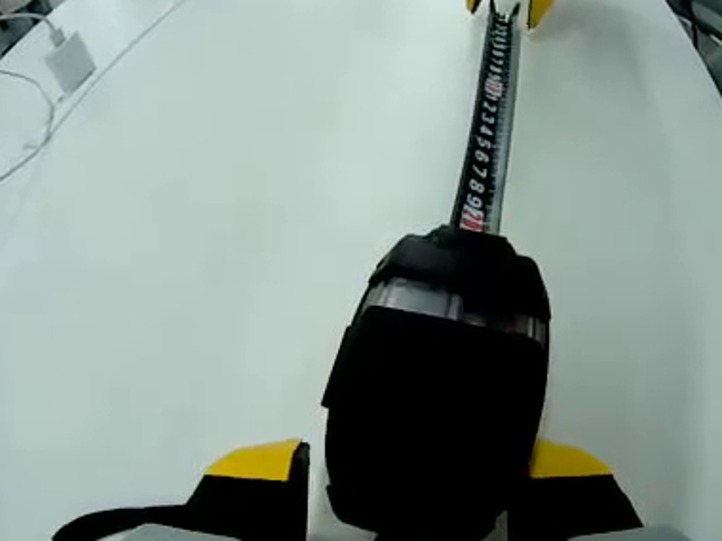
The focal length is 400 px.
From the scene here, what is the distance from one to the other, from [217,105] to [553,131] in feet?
0.745

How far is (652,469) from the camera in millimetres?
123

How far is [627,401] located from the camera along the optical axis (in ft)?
0.454

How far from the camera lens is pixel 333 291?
18.0cm

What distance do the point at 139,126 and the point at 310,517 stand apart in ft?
0.937

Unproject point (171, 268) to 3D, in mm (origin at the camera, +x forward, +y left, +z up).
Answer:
(198, 101, 0)

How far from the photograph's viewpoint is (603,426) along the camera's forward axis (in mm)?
136

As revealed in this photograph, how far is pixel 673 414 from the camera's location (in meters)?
0.131

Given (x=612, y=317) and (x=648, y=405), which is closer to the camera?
(x=648, y=405)

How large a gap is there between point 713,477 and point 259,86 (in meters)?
0.361

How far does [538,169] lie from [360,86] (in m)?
0.129

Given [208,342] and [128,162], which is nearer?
[208,342]

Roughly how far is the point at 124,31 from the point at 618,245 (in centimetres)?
57.3

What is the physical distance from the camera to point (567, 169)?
0.196m

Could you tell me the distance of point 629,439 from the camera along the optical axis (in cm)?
13.1

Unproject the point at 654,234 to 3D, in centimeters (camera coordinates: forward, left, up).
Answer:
(17.1, -15.5, 1.9)

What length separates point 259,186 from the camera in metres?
0.214

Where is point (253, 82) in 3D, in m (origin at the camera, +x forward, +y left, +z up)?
(0.265, 0.083, 0.136)

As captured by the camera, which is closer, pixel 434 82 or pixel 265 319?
pixel 265 319

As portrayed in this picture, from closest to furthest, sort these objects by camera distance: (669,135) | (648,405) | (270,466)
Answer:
(270,466) → (648,405) → (669,135)

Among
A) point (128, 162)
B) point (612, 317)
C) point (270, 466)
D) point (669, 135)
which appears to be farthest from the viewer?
point (128, 162)

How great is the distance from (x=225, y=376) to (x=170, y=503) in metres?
0.068

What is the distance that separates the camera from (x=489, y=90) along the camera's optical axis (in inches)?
8.48
